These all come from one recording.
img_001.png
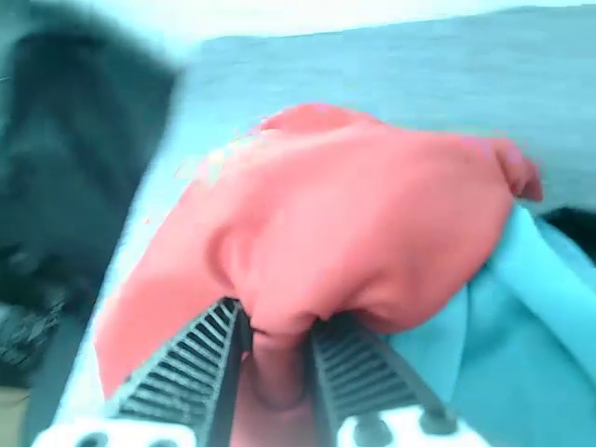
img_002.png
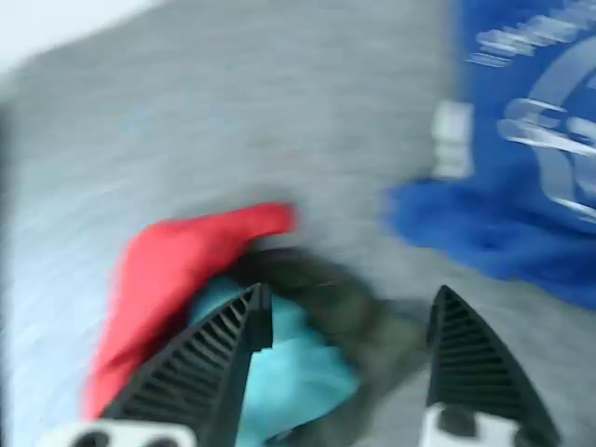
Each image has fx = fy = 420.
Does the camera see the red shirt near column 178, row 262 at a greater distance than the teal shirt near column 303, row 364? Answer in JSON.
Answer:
{"estimate": true}
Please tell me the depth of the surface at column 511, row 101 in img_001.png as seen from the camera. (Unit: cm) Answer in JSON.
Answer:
{"estimate_cm": 36.9}
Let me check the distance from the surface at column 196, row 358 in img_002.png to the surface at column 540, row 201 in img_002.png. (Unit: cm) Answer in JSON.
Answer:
{"estimate_cm": 24.6}
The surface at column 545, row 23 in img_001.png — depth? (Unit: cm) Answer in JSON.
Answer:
{"estimate_cm": 38.4}
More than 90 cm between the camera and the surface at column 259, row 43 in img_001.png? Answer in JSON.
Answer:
{"estimate": false}
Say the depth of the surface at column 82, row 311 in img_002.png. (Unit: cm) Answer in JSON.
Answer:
{"estimate_cm": 40.0}
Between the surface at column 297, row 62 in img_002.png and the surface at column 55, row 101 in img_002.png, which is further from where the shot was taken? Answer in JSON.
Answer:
{"estimate": "surface at column 55, row 101 in img_002.png"}
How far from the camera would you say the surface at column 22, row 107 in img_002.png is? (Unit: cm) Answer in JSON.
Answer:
{"estimate_cm": 47.1}
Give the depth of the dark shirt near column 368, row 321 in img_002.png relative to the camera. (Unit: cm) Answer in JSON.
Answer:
{"estimate_cm": 28.9}
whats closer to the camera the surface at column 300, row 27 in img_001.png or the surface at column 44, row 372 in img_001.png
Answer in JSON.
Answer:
{"estimate": "surface at column 300, row 27 in img_001.png"}
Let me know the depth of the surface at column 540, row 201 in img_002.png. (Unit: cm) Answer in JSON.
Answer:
{"estimate_cm": 26.3}
